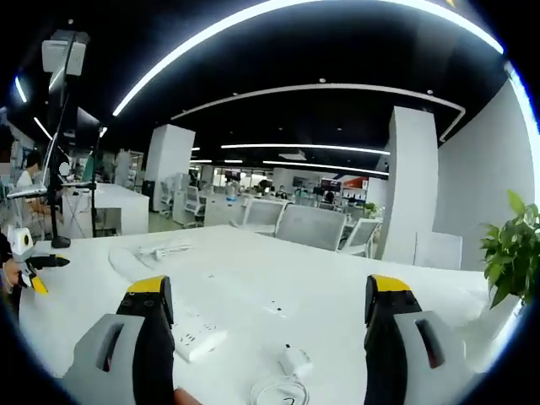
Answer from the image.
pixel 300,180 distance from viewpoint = 4.70m
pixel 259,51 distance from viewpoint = 1.64m
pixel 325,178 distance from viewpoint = 4.49m
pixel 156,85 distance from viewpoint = 2.29m
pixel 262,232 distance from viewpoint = 1.88m
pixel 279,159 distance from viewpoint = 4.57m
